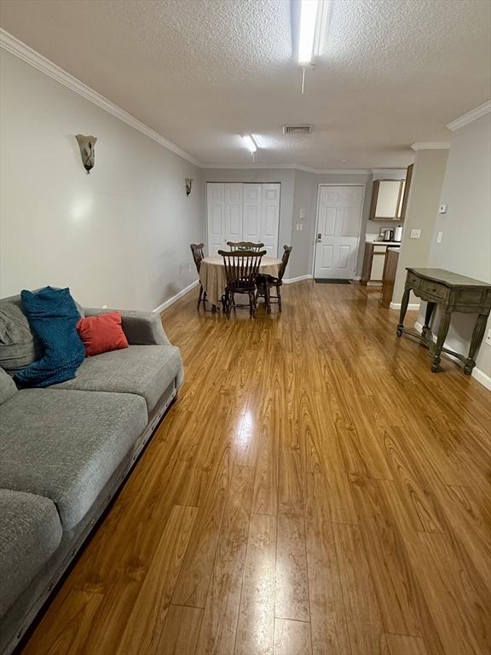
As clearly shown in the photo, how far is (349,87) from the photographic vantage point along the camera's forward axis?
257cm

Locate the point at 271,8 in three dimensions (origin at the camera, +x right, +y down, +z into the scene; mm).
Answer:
(136, -1664, 1663)

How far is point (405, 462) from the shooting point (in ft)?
6.07

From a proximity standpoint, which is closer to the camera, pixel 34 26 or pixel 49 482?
pixel 49 482

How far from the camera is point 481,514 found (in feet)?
5.01

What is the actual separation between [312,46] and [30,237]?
88.6 inches

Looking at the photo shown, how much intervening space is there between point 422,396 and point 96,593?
2463 mm

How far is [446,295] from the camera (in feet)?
9.32

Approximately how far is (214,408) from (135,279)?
88.3 inches

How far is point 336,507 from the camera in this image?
5.10ft

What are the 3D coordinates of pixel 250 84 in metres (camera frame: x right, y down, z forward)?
(0.04, -1.96, 2.57)

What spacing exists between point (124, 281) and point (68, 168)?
4.29ft

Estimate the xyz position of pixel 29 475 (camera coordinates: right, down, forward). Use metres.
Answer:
(-0.76, 0.52, 1.13)

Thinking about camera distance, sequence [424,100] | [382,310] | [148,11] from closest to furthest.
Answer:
1. [148,11]
2. [424,100]
3. [382,310]

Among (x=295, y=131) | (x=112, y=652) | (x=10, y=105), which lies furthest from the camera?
(x=295, y=131)

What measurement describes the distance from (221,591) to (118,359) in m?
1.34

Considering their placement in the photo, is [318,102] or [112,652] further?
[318,102]

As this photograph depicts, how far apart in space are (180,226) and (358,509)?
491 centimetres

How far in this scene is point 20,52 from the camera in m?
2.07

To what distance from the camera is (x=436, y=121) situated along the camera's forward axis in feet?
11.0

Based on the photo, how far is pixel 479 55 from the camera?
207cm

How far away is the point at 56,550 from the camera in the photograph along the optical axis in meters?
1.11

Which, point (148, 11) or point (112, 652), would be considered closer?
point (112, 652)
